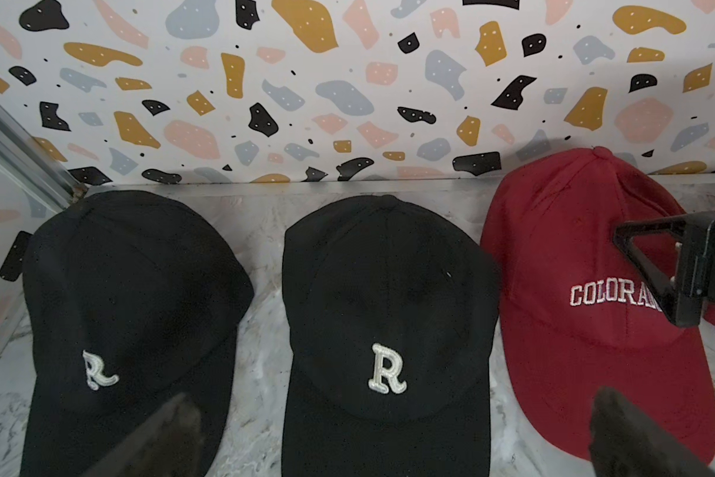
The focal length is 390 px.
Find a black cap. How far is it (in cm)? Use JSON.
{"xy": [384, 297], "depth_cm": 28.4}
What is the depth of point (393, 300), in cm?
28.4
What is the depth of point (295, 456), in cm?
29.8
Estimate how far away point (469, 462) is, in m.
0.289
